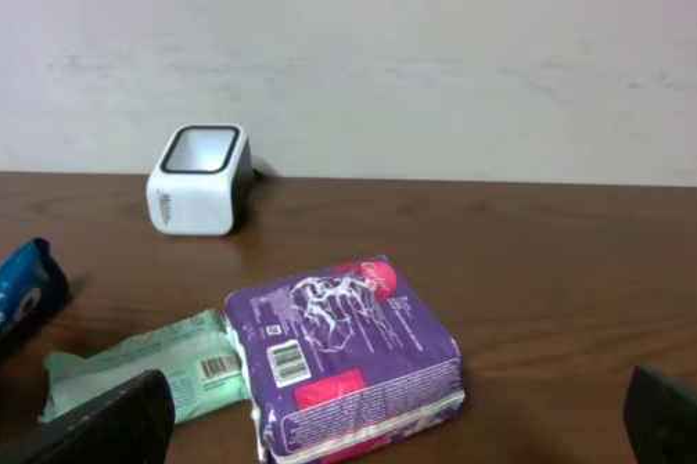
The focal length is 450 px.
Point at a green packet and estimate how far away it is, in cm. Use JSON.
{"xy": [189, 348], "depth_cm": 28.5}
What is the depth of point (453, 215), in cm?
51.5
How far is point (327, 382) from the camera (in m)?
0.229
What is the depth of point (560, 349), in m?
0.335
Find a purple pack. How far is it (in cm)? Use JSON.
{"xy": [351, 360], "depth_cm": 24.0}
